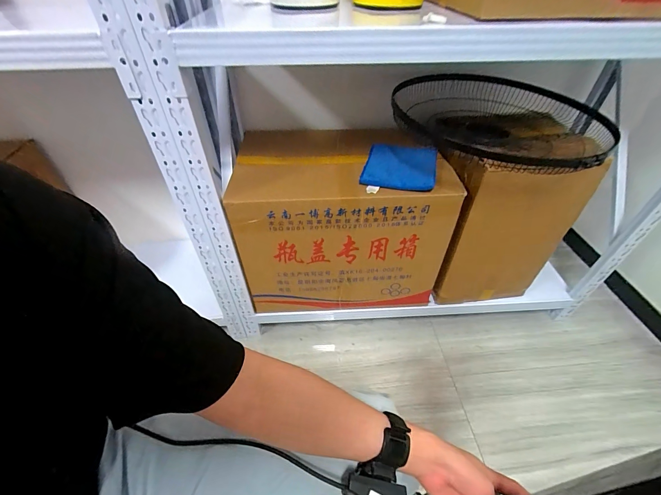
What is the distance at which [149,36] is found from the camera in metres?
0.51

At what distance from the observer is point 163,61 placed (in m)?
0.53

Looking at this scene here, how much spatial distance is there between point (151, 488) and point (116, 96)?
2.057ft

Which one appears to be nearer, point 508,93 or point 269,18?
point 269,18

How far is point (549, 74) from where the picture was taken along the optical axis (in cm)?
90.9

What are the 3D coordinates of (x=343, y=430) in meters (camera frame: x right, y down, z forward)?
(0.014, 0.202, 0.337)

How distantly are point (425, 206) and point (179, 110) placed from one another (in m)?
0.57

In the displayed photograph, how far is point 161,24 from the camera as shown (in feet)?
1.64

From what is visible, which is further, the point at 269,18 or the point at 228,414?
the point at 269,18

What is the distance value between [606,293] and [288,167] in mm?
1400

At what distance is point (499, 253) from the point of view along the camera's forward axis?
874 millimetres

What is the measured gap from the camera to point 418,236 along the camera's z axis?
0.83 meters

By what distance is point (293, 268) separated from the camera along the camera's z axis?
2.941 ft

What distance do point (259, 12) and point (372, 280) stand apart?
2.581 feet

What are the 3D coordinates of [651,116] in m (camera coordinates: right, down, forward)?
(1.092, -0.447, 1.041)

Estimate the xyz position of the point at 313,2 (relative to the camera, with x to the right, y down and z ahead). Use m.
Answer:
(-0.040, -0.584, 0.729)

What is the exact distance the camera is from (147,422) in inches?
14.89

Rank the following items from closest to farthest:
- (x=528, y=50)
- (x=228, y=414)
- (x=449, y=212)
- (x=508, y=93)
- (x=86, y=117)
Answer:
(x=228, y=414) < (x=528, y=50) < (x=86, y=117) < (x=449, y=212) < (x=508, y=93)

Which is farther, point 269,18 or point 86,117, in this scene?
point 269,18

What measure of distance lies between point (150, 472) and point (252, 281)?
1.978 feet

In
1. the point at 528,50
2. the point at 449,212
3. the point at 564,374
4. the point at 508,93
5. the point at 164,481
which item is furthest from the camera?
the point at 564,374

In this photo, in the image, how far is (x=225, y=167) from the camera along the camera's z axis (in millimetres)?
909

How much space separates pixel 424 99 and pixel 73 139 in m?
0.87
